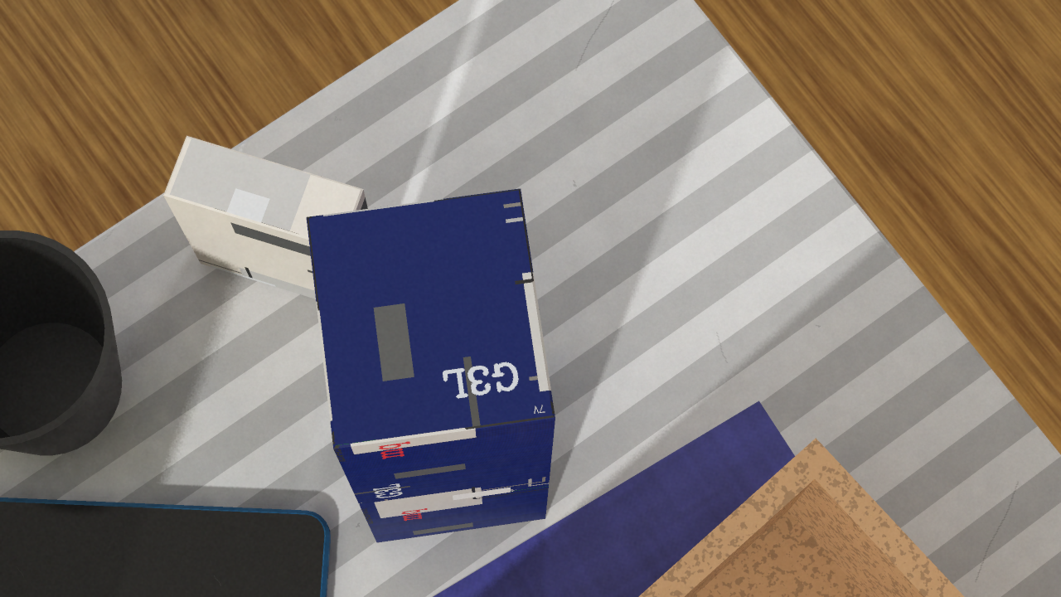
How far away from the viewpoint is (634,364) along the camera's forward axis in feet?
2.587

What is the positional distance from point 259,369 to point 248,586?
92 millimetres

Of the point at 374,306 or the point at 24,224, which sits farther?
the point at 24,224

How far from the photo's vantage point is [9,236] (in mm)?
717

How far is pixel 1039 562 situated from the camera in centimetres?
76.7

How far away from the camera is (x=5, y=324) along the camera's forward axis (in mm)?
775

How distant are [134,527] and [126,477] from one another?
25mm

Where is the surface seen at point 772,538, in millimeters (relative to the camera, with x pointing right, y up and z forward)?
(98, -97, 765)

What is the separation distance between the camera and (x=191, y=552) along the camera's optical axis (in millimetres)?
757

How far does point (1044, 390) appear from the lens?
5.340 feet

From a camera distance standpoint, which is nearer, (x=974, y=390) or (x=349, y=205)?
(x=349, y=205)

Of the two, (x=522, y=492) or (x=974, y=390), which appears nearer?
(x=522, y=492)

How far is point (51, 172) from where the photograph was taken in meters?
1.675

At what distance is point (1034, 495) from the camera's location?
77.5 cm

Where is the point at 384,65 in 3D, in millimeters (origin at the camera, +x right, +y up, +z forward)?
(-64, 102, 824)

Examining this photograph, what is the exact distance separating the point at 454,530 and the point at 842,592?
0.158 m

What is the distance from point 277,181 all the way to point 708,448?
0.210 m
